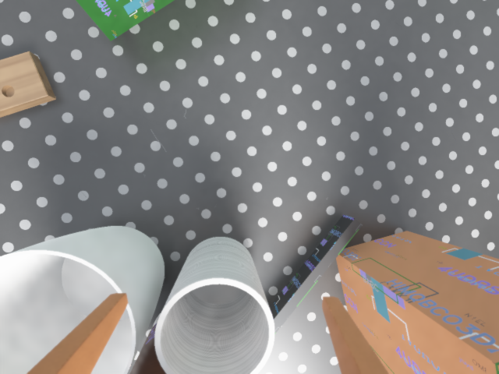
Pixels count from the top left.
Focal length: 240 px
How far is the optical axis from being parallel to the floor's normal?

7°

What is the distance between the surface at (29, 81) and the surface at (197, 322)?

20.8cm

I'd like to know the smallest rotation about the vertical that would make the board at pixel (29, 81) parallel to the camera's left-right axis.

20°

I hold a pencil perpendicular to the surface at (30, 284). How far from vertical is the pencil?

85°

